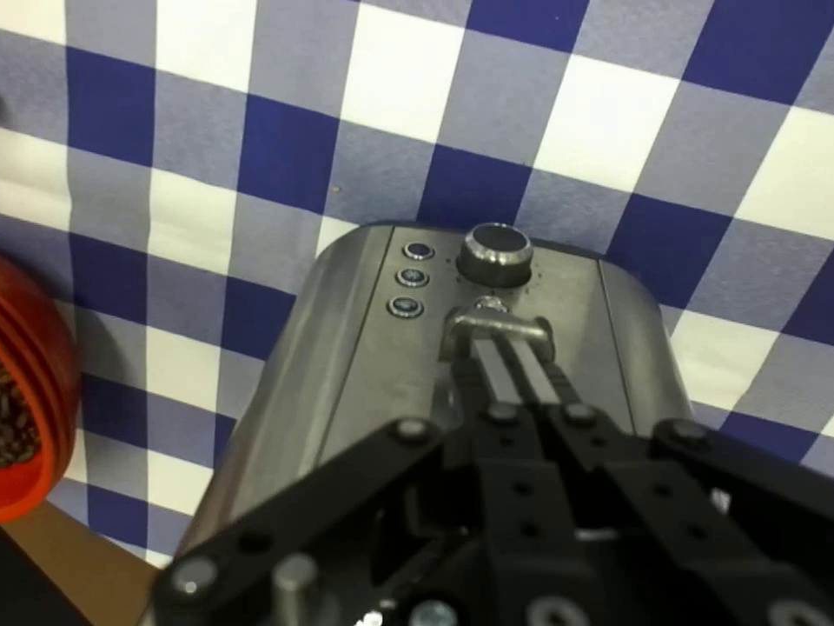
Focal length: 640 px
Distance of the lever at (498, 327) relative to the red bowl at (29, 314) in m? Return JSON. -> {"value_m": 0.22}
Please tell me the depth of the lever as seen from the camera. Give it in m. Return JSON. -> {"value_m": 0.18}
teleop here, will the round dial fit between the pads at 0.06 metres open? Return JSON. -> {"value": true}
